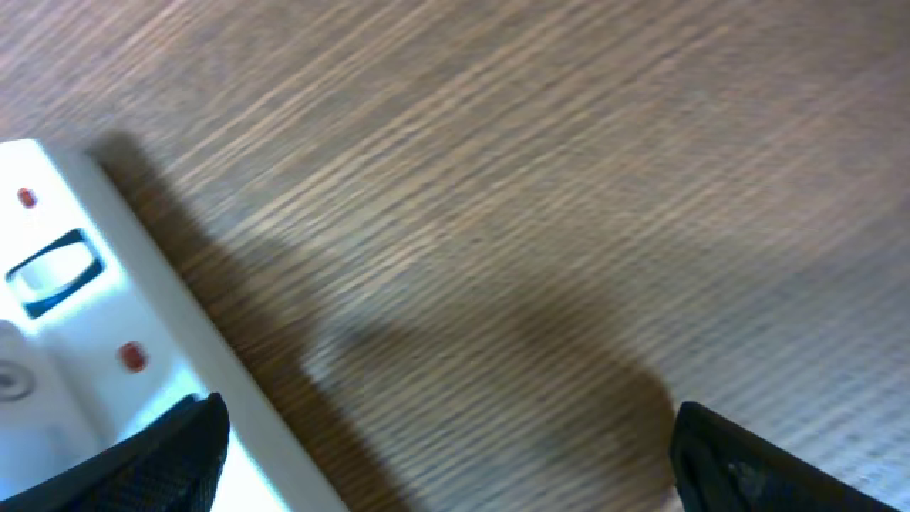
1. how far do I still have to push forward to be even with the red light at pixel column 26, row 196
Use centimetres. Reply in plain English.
Approximately 4.0 centimetres.
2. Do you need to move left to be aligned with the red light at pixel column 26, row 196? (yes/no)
yes
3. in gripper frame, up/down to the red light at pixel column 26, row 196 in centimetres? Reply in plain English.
3.6 centimetres up in the tool frame.
